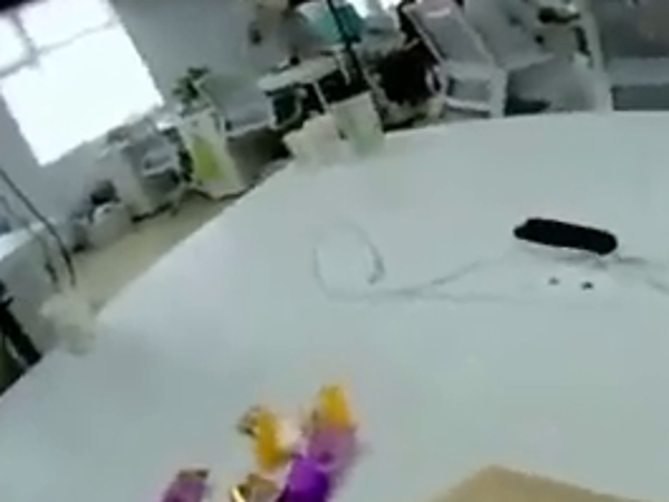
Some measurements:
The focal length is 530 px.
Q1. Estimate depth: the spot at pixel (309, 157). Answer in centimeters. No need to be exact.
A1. 106cm.

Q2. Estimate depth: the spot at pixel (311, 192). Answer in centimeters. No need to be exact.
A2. 87cm.

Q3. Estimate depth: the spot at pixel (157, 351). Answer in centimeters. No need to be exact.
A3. 47cm.

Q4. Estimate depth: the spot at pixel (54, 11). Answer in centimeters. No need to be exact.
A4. 349cm.

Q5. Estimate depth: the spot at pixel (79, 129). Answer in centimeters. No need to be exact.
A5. 372cm.

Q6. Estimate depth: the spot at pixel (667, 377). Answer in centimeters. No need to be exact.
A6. 51cm.

